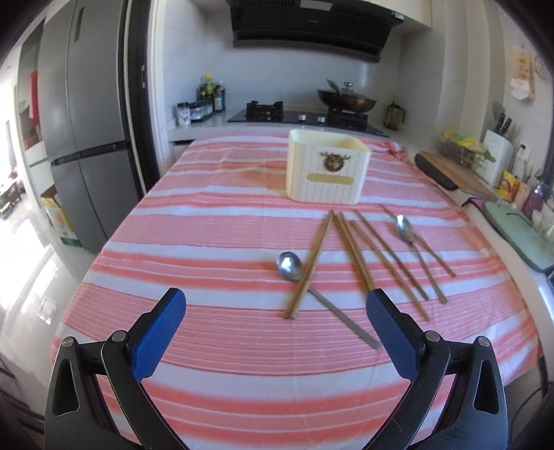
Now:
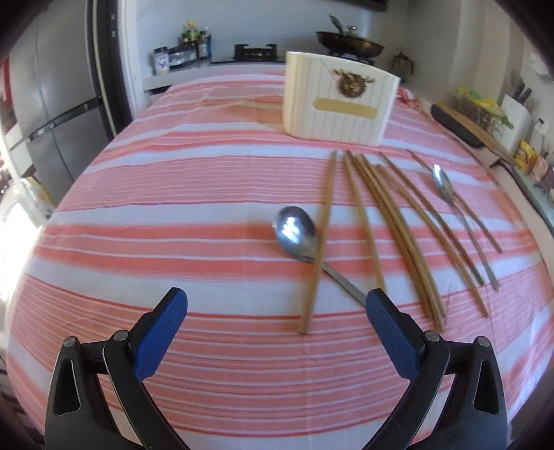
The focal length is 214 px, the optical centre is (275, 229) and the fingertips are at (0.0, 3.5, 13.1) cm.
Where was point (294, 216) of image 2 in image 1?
[289, 257]
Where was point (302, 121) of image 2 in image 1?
[299, 190]
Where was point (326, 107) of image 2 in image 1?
[315, 179]
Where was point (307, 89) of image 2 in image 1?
[302, 167]
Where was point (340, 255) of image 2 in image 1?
[318, 279]
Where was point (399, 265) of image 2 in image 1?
[356, 286]
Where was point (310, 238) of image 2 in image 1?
[298, 270]
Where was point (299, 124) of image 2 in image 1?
[297, 192]
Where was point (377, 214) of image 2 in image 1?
[346, 255]
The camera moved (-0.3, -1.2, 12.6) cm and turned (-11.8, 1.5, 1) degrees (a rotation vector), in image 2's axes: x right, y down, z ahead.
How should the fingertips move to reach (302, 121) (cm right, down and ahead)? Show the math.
Same point in image 1: (299, 190)
Lens distortion: too large to triangulate
Depth by eye: about 27.3 cm
Right of the camera: about 3.9 cm
Down from the camera: about -15.2 cm
Offset = (right, down, depth) - fingertips = (3.9, -15.2, 27.3) - (0.0, 3.5, 13.1) = (3.9, -18.7, 14.2) cm
Between the fingers? no
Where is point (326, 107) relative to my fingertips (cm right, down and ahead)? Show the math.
Same point in image 1: (315, 179)
Lens distortion: too large to triangulate
Depth by eye: about 25.3 cm
Right of the camera: about 7.0 cm
Down from the camera: about -16.7 cm
Offset = (right, down, depth) - fingertips = (7.0, -16.7, 25.3) - (0.0, 3.5, 13.1) = (7.0, -20.2, 12.2) cm
Between the fingers? no
